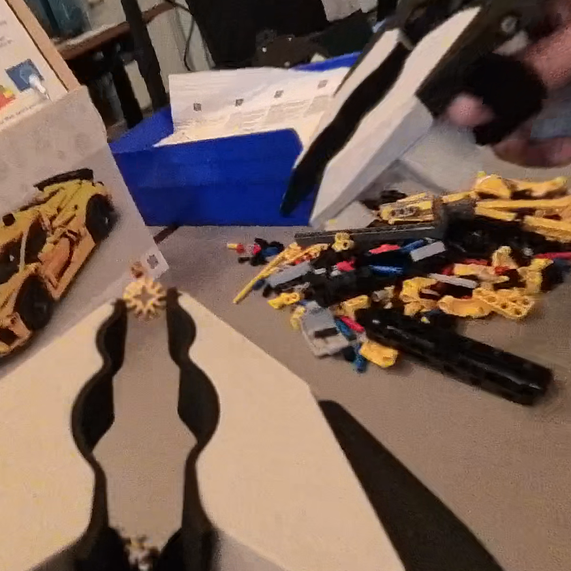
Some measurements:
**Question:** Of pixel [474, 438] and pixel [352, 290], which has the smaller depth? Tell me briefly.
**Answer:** Pixel [474, 438] is nearer the lens.

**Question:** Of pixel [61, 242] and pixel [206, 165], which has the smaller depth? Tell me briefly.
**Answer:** Pixel [61, 242] is nearer the lens.

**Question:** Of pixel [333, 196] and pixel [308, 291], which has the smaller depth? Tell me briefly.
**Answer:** Pixel [333, 196] is nearer the lens.

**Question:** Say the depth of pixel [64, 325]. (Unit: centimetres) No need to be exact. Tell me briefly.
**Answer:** Close to 45 cm.

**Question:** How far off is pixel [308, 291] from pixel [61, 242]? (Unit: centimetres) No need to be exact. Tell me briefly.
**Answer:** It's about 22 cm.

